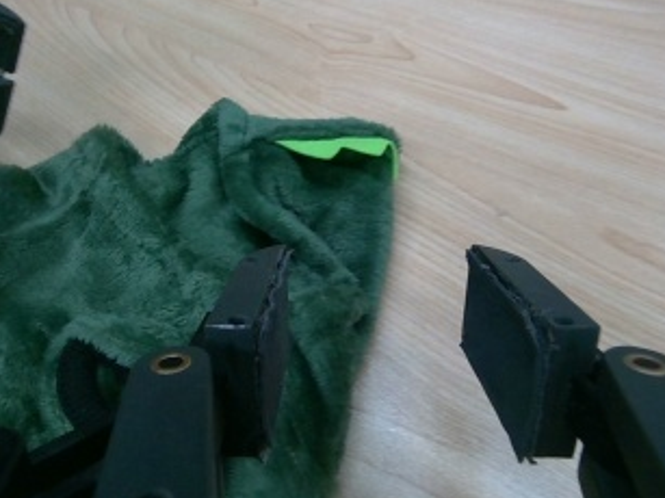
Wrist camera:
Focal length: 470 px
Query: Estimate depth: the fleece located at (94,243).
A) 30.2 cm
B) 16.3 cm
Result: B
Query: Is the gap between the camera and the point at (269,189) smaller than 30 cm?
A) Yes
B) No
Result: A
Query: Is the distance from the camera to the point at (655,379) greater than the distance to the point at (87,321)?
A) No
B) Yes
Result: A
Query: Give the depth of the point at (572,401) relative to the camera.
A) 7.1 cm
B) 13.6 cm
Result: A
Query: Please tell me whether the point at (592,306) or the point at (527,440) is farther from the camera.
A) the point at (592,306)
B) the point at (527,440)
Result: A
